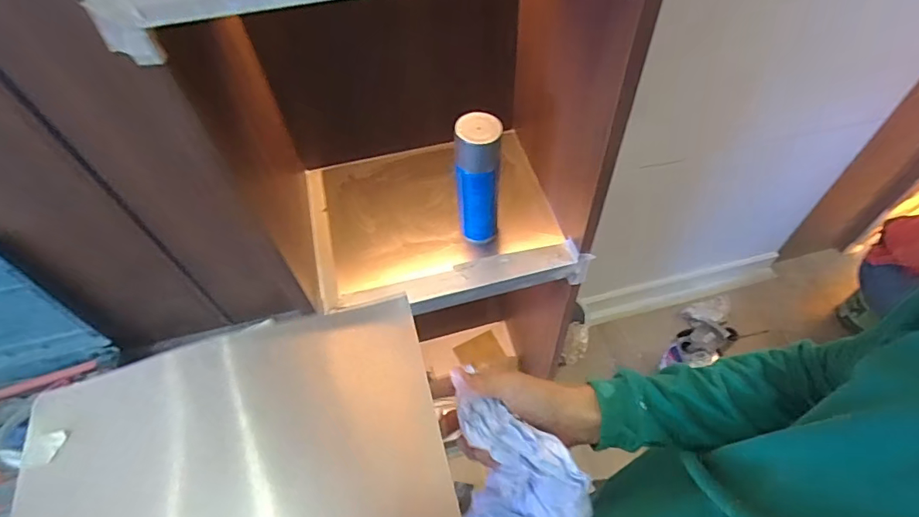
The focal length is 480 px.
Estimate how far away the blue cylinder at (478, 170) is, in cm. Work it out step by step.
Edges: (479, 111), (479, 245)
Actual size ≈ 19.8 cm
Apparent size = 245 − 111 = 134 px
Distance from the camera = focal length × actual size ÷ apparent size = 480 × 19.8 ÷ 134 = 70.9 cm
